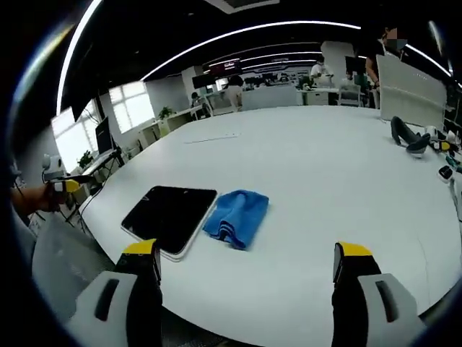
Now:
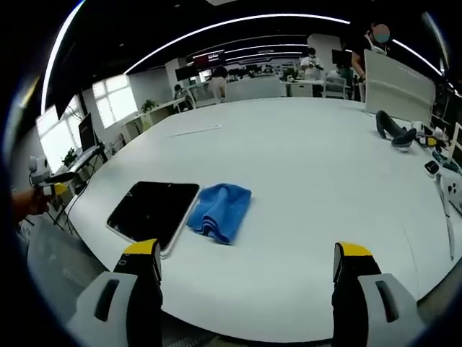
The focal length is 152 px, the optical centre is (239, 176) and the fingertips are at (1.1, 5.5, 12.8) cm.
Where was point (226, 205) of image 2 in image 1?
[243, 210]
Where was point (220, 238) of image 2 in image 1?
[236, 244]
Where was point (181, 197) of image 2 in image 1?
[198, 203]
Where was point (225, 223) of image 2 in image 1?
[242, 229]
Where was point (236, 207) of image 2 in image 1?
[253, 213]
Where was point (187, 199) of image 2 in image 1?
[204, 205]
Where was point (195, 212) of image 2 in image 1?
[213, 217]
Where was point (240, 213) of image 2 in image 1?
[257, 219]
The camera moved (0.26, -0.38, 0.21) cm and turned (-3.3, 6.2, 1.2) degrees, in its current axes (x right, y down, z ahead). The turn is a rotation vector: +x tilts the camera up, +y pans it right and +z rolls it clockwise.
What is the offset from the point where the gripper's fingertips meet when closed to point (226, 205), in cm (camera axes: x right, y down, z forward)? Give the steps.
Same point in image 1: (243, 210)
Lens distortion: small
Corrected for the turn = (243, 210) rotated by (3.3, -6.2, -1.2) degrees = (227, 201)
Parallax in y = 201 - 205 = -4 px, too small to triangulate
Depth: about 22.2 cm
Right of the camera = (x - centre x) * depth / focal length = (226 - 239) * 22.2 / 152 = -1.9 cm
Down from the camera = (y - centre y) * depth / focal length = (205 - 176) * 22.2 / 152 = 4.2 cm
Offset = (right, down, depth) - fingertips = (-1.9, 4.2, 22.2) - (1.1, 5.5, 12.8) = (-3.0, -1.3, 9.4) cm
Would the fingertips close on that exact spot? no
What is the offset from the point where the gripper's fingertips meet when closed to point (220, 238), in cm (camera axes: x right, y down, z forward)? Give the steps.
Same point in image 1: (236, 244)
Lens distortion: small
Corrected for the turn = (236, 244) rotated by (3.3, -6.2, -1.2) degrees = (221, 234)
Parallax in y = 234 - 238 = -4 px, too small to triangulate
Depth: about 18.6 cm
Right of the camera: about -2.4 cm
Down from the camera: about 8.2 cm
Offset = (right, down, depth) - fingertips = (-2.4, 8.2, 18.6) - (1.1, 5.5, 12.8) = (-3.5, 2.7, 5.8) cm
Would the fingertips close on that exact spot? no
